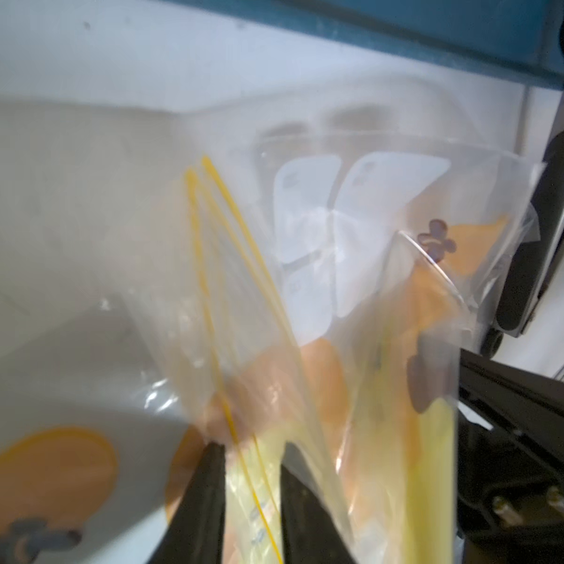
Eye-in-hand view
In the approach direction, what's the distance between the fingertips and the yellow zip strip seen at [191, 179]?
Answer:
Looks like 0.5 cm.
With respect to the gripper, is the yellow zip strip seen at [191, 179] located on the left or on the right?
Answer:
That's left.
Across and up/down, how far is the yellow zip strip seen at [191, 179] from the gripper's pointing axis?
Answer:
It's 1.3 cm to the left and 7.6 cm up.
